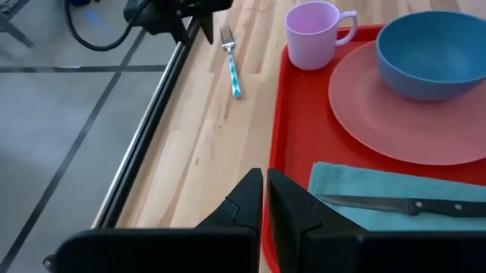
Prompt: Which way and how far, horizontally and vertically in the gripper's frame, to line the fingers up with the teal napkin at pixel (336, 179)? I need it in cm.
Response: 11.8 cm right, 11.5 cm down

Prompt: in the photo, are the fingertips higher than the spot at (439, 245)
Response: Yes

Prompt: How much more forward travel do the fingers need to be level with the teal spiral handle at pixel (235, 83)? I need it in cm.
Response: 39.1 cm

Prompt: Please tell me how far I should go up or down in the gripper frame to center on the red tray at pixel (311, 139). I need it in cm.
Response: 8.0 cm down

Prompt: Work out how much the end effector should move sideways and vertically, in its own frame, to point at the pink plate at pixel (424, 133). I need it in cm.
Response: 24.8 cm right, 5.7 cm down

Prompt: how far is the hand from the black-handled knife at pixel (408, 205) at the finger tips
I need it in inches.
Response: 11.2 in

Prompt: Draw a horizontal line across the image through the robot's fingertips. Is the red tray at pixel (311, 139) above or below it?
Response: Above

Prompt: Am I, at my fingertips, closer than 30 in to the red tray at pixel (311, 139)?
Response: Yes

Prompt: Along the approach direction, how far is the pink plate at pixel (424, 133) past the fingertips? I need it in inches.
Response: 9.4 in

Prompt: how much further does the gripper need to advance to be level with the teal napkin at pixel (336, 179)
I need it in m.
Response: 0.207 m

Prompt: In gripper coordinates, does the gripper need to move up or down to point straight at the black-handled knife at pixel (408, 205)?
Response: Down

